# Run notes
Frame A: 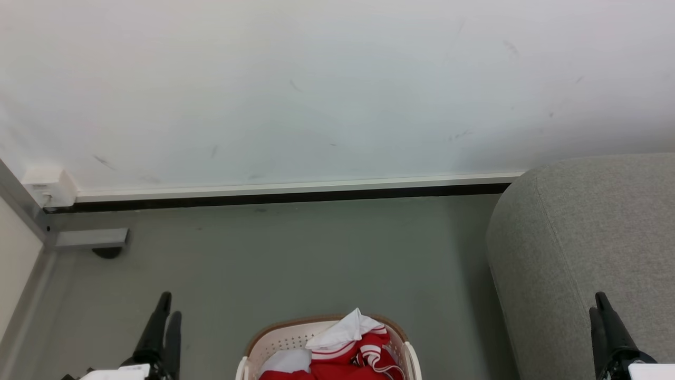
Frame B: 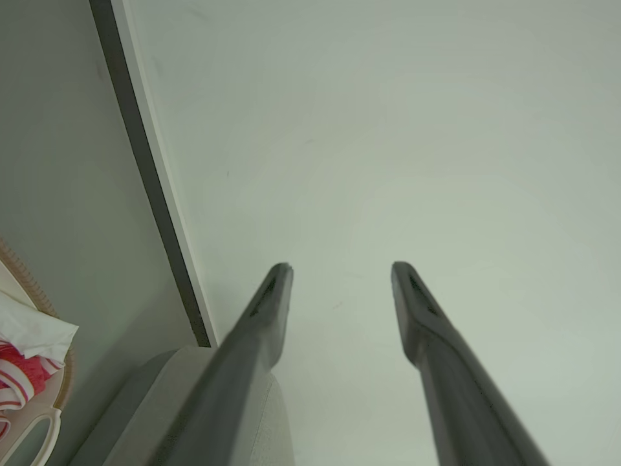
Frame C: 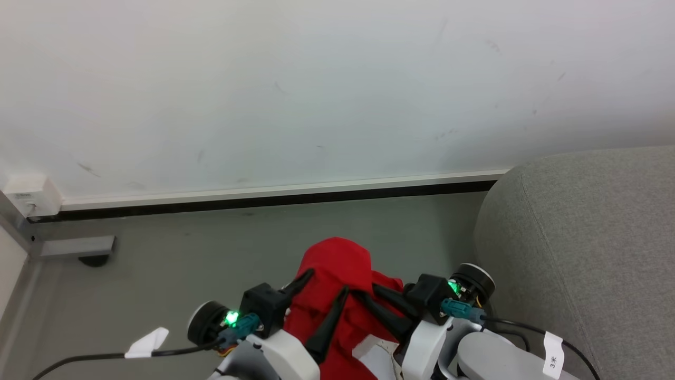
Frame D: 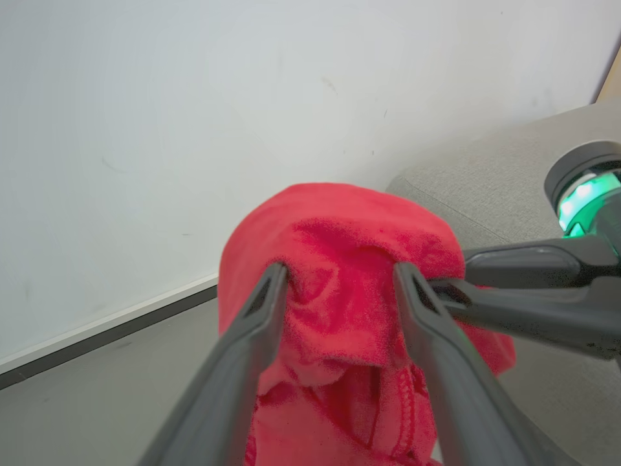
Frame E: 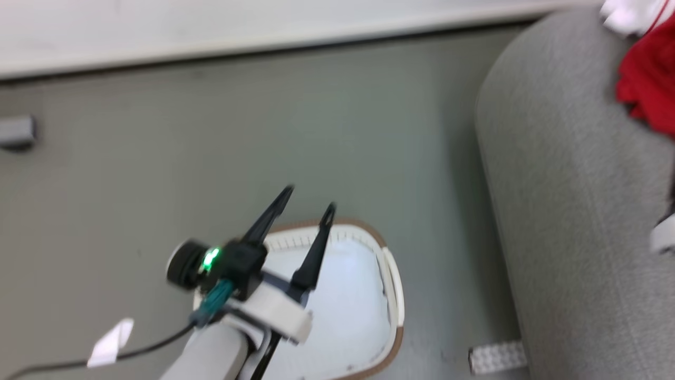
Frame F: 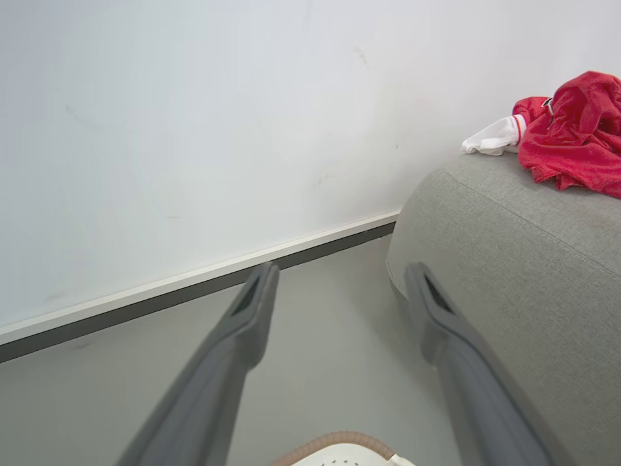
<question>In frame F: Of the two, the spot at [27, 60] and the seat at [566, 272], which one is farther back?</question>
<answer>the spot at [27, 60]</answer>
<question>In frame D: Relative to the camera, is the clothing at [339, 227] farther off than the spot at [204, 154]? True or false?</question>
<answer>false</answer>
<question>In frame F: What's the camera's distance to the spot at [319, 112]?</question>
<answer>23.0in</answer>
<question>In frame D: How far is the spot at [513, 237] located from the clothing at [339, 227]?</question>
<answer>16.4in</answer>
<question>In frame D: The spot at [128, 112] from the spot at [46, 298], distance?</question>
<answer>14.8in</answer>
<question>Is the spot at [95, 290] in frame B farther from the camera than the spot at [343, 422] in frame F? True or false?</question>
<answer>true</answer>
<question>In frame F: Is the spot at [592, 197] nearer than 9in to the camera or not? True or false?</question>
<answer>false</answer>
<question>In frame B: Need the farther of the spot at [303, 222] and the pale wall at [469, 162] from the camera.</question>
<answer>the spot at [303, 222]</answer>
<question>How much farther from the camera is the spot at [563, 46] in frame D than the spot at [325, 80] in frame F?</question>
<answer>19.2in</answer>
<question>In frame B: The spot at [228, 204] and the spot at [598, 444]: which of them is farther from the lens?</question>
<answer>the spot at [598, 444]</answer>
